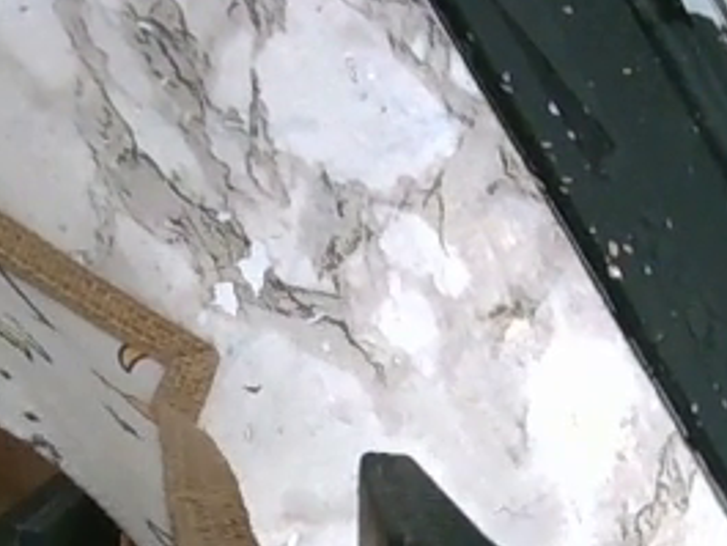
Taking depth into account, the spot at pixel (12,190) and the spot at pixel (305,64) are 80 millimeters apart.
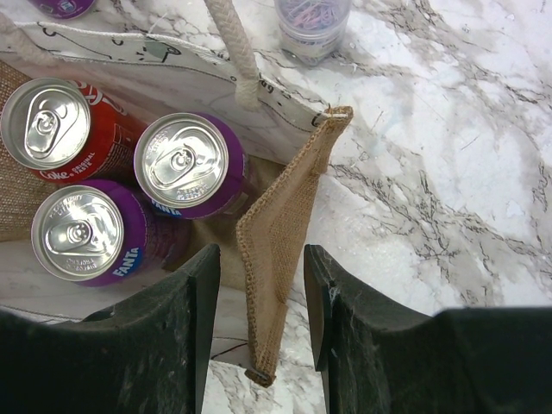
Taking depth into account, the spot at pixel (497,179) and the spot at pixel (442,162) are 49 millimeters apart.
